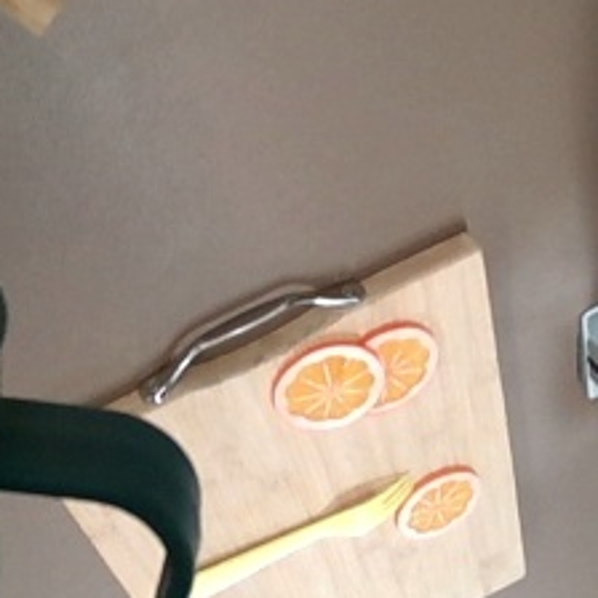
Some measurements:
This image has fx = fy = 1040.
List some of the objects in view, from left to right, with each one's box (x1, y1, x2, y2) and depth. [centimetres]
orange slice: [272, 339, 384, 430], 51.6 cm
orange slice: [363, 320, 438, 414], 52.5 cm
orange slice: [395, 465, 481, 537], 62.6 cm

